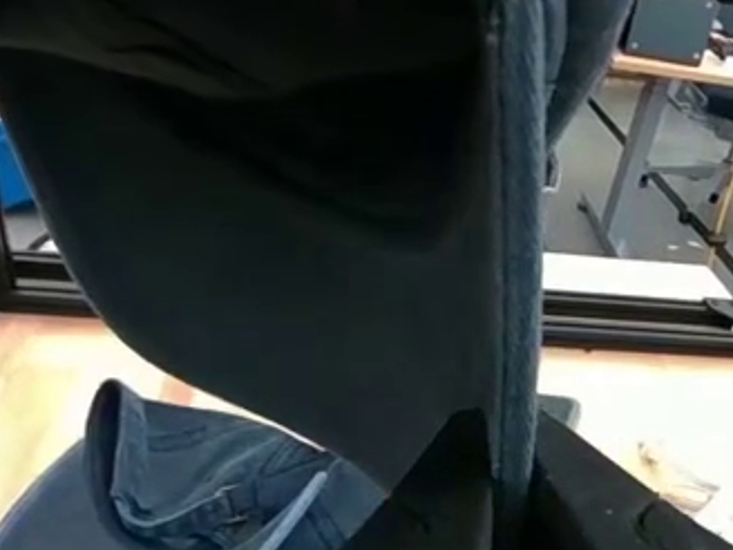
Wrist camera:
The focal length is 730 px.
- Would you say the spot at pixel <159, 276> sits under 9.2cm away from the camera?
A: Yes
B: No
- B: No
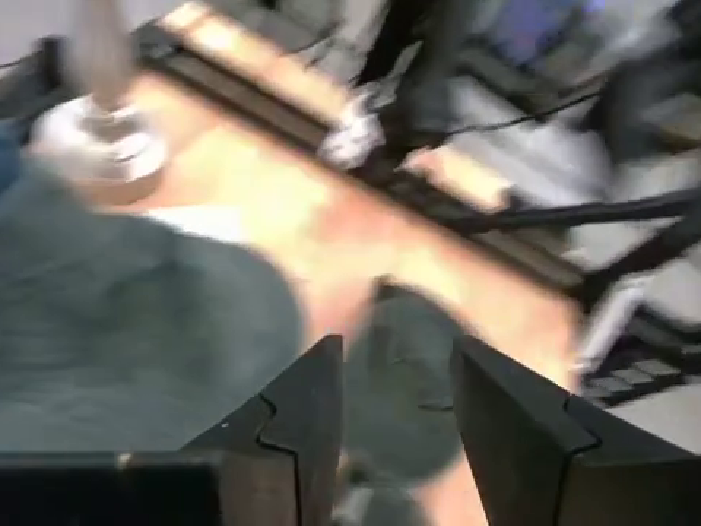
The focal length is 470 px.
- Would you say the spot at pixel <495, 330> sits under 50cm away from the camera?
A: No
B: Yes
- A: No
